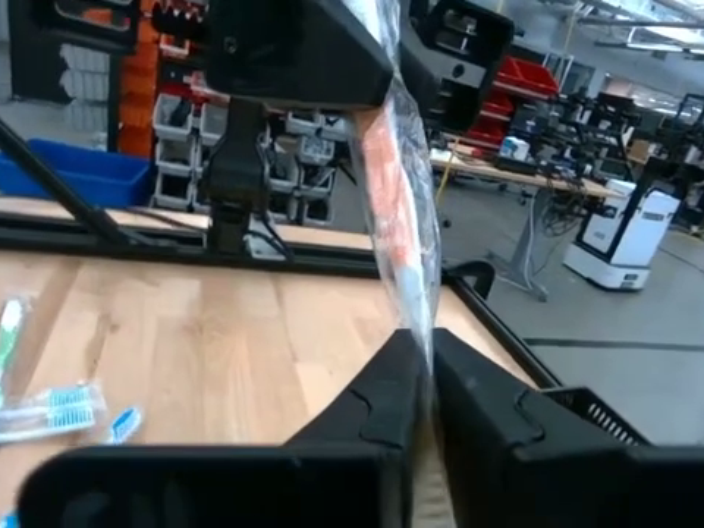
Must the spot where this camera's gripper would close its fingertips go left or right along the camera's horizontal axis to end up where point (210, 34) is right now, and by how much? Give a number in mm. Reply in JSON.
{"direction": "left", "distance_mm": 63}

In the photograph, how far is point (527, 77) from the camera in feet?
15.114

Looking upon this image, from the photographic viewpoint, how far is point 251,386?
1.529ft

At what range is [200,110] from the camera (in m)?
2.112

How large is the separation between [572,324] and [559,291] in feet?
1.631

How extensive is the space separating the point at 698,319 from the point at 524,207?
6.815ft

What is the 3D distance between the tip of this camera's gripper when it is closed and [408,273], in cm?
1.7

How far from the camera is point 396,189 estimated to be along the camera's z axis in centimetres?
11.8

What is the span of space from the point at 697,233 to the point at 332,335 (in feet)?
21.415

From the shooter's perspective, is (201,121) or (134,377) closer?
(134,377)

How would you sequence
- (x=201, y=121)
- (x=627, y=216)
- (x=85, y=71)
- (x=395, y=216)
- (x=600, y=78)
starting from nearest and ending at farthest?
(x=395, y=216) → (x=201, y=121) → (x=85, y=71) → (x=627, y=216) → (x=600, y=78)

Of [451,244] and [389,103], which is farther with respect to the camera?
[451,244]

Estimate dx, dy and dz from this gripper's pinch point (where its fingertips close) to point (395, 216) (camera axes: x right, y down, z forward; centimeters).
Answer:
(-0.5, -3.1, 0.7)

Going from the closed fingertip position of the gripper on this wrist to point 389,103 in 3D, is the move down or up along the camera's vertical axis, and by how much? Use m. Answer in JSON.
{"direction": "up", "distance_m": 0.062}

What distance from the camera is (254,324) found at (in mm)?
563

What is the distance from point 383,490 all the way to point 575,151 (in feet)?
11.128

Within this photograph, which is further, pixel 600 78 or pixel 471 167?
pixel 600 78

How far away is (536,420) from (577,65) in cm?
580.8

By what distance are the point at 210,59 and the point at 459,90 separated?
4.48 inches

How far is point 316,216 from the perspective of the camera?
95.98 inches

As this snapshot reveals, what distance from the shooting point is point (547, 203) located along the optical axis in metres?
3.006

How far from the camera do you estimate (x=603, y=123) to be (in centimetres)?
379.0

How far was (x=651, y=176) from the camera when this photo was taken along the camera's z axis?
3181 mm

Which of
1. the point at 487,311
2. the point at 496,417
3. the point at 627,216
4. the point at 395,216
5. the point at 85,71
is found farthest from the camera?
the point at 627,216

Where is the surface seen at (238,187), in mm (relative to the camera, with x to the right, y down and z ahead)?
(-146, -99, 622)

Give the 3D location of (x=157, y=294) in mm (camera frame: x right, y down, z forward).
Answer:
(-231, 36, 575)

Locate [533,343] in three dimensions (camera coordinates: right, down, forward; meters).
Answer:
(0.956, 0.422, 2.460)
